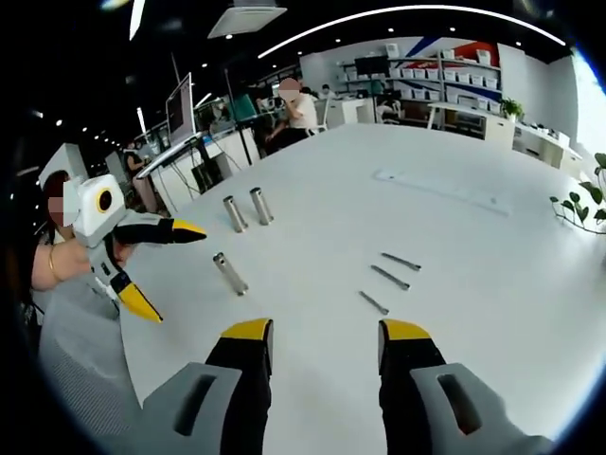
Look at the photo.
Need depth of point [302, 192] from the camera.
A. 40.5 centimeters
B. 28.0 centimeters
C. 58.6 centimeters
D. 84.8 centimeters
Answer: A.
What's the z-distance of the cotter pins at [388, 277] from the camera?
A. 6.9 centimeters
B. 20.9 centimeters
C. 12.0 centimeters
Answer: B.
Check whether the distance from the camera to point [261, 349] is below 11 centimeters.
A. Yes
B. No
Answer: A.
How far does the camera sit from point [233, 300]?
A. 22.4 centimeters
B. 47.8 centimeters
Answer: A.
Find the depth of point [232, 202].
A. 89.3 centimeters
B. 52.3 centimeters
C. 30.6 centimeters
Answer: C.
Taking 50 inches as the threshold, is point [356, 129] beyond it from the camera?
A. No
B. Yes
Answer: A.
